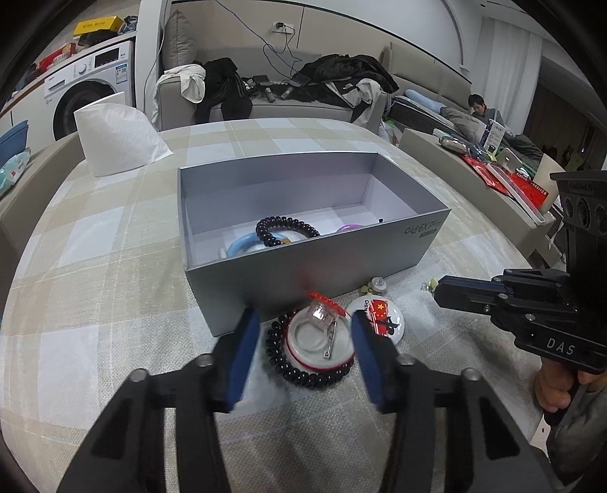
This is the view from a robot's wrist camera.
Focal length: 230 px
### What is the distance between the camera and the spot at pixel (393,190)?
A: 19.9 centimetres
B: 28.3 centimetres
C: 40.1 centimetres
A

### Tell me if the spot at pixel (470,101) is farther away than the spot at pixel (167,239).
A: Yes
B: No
A

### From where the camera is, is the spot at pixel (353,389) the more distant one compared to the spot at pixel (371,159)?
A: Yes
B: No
B

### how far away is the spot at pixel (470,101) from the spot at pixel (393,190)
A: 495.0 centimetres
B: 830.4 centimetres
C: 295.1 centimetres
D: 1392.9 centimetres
C

